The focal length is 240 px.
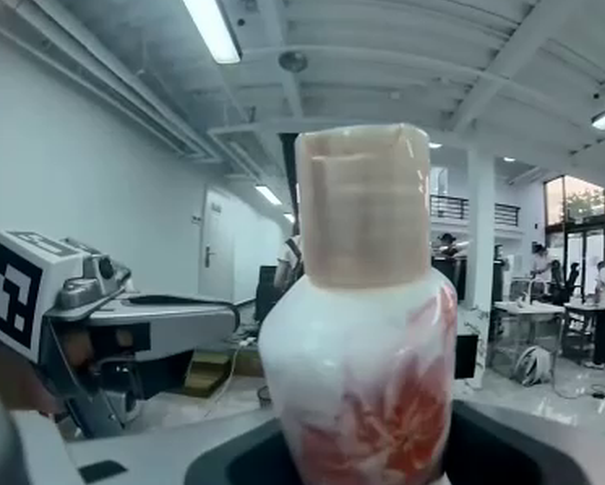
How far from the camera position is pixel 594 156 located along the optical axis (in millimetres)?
1726

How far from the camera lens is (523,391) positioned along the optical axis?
139.8cm

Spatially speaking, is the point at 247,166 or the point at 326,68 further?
the point at 247,166

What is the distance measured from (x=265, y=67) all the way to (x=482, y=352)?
10.752ft

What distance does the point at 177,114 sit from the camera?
7.786ft

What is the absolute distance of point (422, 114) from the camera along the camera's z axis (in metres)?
2.365

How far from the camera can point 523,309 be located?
6.084 ft

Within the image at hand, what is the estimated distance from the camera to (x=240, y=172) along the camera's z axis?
4.311 m

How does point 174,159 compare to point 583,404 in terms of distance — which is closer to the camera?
point 583,404

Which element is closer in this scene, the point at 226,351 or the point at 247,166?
the point at 226,351

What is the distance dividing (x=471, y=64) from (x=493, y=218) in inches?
61.81

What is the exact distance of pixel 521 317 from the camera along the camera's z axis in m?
1.801

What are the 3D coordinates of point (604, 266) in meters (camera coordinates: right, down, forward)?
(3.462, 0.135, 1.463)

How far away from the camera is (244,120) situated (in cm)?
275.8

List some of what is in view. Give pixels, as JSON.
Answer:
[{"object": "bottle", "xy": [356, 346]}]

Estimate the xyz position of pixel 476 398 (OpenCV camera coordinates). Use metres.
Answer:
(1.466, 1.387, 1.515)

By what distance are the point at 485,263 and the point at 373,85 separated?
2158 millimetres

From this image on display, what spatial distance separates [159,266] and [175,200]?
2.791 ft
